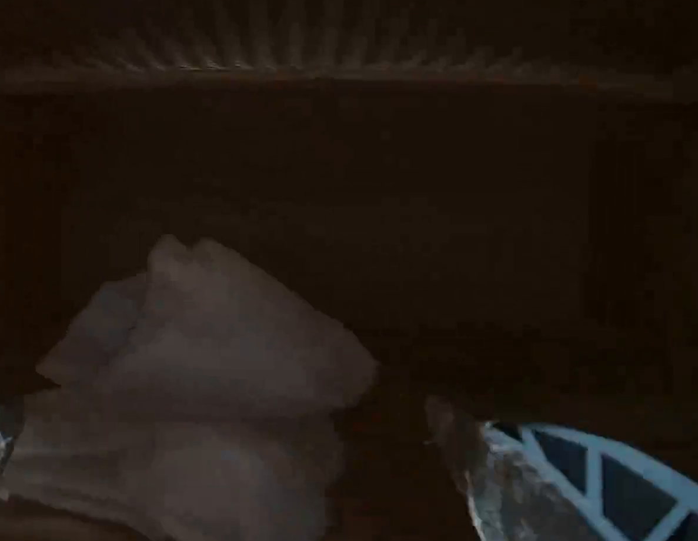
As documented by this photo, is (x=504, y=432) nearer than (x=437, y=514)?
Yes

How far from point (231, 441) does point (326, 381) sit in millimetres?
88

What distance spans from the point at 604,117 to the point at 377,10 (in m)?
0.258

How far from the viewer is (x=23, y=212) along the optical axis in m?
0.325

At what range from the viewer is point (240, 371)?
22.2 centimetres

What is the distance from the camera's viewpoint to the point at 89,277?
38.3cm

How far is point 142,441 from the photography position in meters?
0.161

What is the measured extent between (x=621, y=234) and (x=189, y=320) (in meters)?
0.274

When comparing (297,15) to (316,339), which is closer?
(297,15)

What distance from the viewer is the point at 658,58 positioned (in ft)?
0.744

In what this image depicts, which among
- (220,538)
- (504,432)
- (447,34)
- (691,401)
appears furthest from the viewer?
(691,401)

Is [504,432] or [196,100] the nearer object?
[504,432]

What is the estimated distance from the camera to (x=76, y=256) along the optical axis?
38.0cm

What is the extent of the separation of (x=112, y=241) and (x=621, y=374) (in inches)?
12.70

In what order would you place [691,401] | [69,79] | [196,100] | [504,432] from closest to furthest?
[504,432] < [69,79] < [691,401] < [196,100]

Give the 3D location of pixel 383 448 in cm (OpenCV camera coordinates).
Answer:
(1.4, 6.3, 20.6)

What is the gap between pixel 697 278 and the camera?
0.291m

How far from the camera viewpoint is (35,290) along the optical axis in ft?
1.130

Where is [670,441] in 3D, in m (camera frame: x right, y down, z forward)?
(0.126, 0.066, 0.228)

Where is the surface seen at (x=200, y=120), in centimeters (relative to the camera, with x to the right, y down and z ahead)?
(-9.7, -10.3, 37.6)

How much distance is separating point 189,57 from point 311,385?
0.143 metres

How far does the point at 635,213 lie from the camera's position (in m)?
0.351

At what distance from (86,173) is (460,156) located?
0.258 metres
